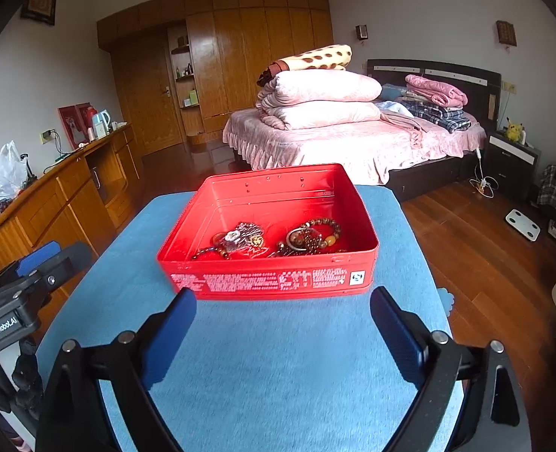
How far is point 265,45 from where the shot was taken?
8.742ft

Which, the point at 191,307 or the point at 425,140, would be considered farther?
the point at 425,140

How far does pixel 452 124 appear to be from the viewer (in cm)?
113.5

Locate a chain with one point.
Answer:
(240, 236)

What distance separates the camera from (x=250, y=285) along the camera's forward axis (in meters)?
0.24

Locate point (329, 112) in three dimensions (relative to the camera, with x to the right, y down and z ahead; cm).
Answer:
(26.9, -59.9, 109.0)

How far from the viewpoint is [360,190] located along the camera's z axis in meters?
0.44

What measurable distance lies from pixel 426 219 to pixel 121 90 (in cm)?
432.4

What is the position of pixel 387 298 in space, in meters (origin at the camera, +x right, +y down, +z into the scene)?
(0.048, 0.032, 0.089)

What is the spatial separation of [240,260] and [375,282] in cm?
16.2

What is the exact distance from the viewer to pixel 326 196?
42.5 cm

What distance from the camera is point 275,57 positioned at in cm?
282.1

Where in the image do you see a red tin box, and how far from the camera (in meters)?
(268,279), 0.237 meters

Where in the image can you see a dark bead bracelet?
(211, 249)

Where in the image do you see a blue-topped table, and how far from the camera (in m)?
(283, 362), 0.195 m

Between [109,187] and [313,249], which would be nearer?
[313,249]

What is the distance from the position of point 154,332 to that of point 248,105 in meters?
3.60

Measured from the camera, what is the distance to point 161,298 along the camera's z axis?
0.908ft

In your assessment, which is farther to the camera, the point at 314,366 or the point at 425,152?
the point at 425,152

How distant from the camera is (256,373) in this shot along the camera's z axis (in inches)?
7.42

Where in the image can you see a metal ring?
(288, 237)

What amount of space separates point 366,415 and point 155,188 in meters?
2.44
